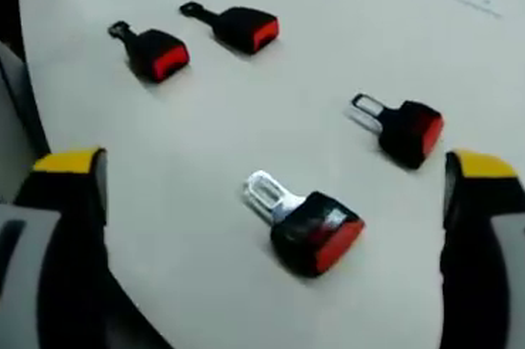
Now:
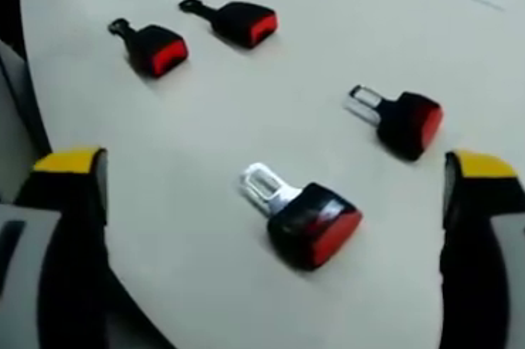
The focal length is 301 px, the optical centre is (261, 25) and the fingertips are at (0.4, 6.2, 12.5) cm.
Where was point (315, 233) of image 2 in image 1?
[318, 241]
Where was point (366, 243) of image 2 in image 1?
[368, 251]
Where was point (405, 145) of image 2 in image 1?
[406, 154]
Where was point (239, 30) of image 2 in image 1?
[241, 35]
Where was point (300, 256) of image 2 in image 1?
[303, 263]
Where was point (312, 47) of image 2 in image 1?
[314, 53]
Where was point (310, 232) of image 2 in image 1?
[313, 240]
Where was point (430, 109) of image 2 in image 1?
[432, 118]
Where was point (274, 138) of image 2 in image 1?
[275, 143]
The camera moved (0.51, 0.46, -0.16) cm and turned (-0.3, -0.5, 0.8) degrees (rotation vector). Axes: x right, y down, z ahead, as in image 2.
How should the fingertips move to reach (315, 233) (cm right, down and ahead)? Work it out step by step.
Same point in image 1: (318, 241)
Lens distortion: too large to triangulate
Depth by eye ≈ 14.4 cm
Right of the camera ≈ 3.2 cm
Down from the camera ≈ 12.2 cm
Offset = (right, down, depth) - fingertips = (3.2, 12.2, 14.4) - (0.4, 6.2, 12.5) = (2.8, 6.0, 1.9) cm
Would the fingertips close on that exact spot? no
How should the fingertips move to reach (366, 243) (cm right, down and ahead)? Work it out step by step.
Same point in image 1: (368, 251)
Lens distortion: too large to triangulate
Depth by eye ≈ 15.4 cm
Right of the camera ≈ 7.1 cm
Down from the camera ≈ 14.7 cm
Offset = (right, down, depth) - fingertips = (7.1, 14.7, 15.4) - (0.4, 6.2, 12.5) = (6.7, 8.5, 2.9) cm
Would the fingertips close on that exact spot? no
